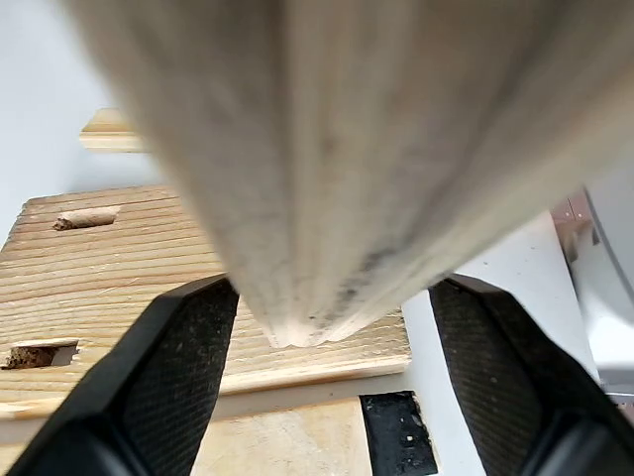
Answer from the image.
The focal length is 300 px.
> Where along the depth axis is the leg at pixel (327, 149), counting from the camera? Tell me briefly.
It's roughly 0.040 m from the lens.
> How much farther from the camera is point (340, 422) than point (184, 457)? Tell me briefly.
by 0.072 m
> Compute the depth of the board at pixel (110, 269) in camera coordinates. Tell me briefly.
Depth: 0.175 m.
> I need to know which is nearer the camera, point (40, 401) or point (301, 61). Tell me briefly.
Looks like point (301, 61).
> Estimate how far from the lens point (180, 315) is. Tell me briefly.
Roughly 0.065 m from the viewpoint.
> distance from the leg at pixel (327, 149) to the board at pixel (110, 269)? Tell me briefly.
I get 0.186 m.
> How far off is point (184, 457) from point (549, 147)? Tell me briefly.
Just about 0.090 m.
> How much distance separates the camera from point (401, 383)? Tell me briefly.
It's roughly 0.159 m from the lens.
